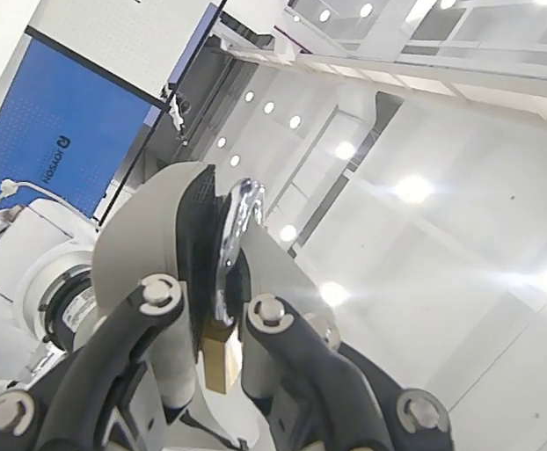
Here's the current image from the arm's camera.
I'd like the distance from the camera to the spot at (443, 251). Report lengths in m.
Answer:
I'd say 7.05 m.
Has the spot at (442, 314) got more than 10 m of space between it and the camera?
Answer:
No
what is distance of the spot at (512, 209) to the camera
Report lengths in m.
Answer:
It's 6.37 m away.
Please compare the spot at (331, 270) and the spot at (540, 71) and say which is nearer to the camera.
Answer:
The nearer one is the spot at (540, 71).
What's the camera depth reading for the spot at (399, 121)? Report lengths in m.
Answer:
Looks like 8.28 m.
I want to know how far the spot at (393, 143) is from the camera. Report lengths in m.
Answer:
About 8.25 m from the camera.
